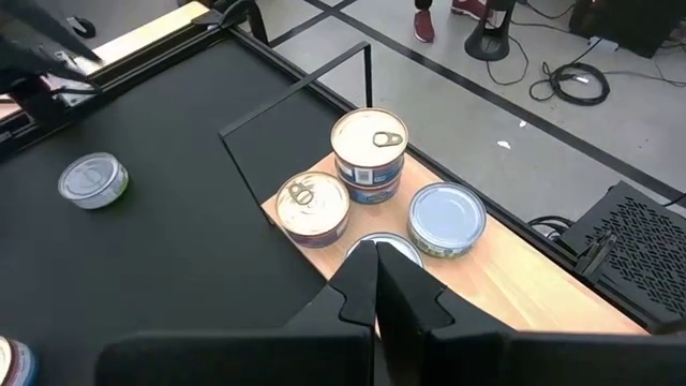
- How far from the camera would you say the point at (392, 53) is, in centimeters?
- approx. 200cm
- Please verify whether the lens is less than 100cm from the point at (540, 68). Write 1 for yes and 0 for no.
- 0
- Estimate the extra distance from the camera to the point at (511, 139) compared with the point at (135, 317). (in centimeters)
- approx. 116cm
